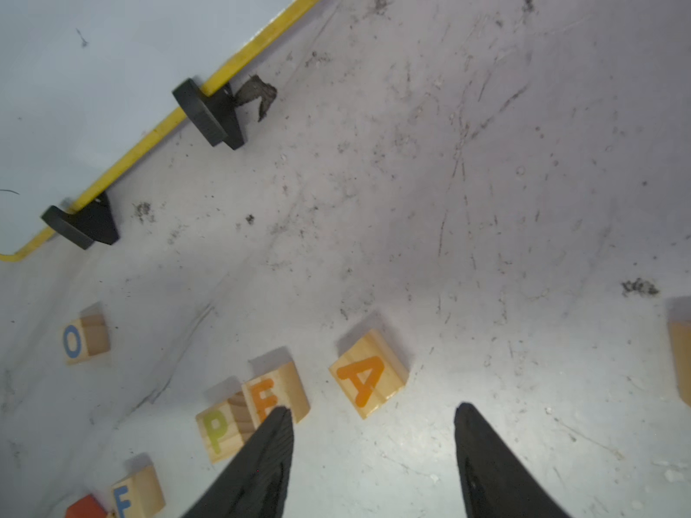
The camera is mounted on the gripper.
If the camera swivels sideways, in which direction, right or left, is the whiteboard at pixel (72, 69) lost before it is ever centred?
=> right
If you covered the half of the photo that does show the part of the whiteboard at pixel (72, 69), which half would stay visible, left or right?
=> right
